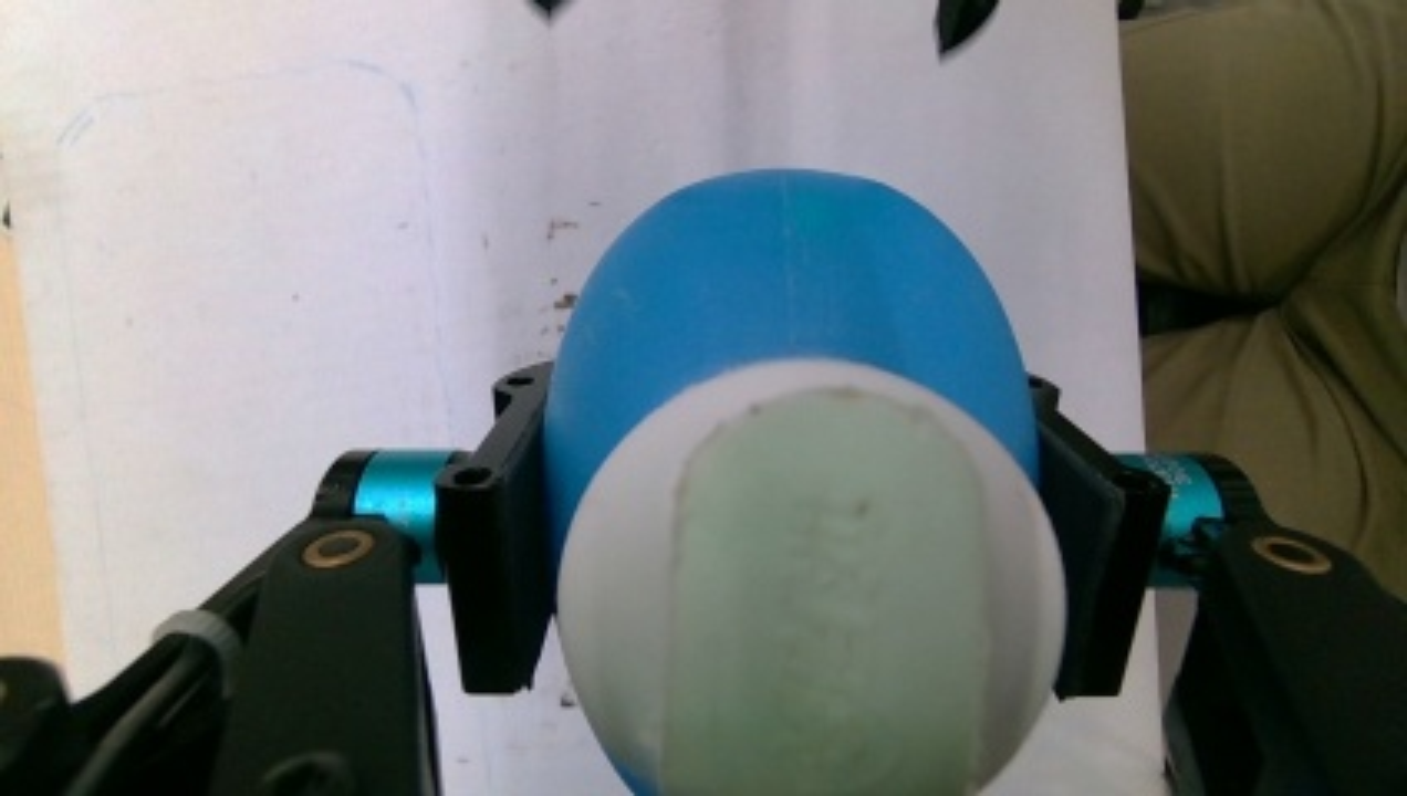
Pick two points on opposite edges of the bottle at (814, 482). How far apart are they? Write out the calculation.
Actual size ≈ 5.5 cm
Endpoints: (549, 482), (1030, 482)
Size in the image = 1030 - 549 = 481 px
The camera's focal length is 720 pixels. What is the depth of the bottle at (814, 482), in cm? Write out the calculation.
Depth = focal length * actual size / size in the image = 720 * 5.5 / 481 = 8.2 cm
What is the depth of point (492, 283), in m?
0.319
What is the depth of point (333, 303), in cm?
32.6
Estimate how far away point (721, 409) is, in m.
0.064
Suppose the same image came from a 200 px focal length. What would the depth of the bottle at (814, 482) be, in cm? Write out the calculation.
Depth = focal length * actual size / size in the image = 200 * 5.5 / 481 = 2.3 cm
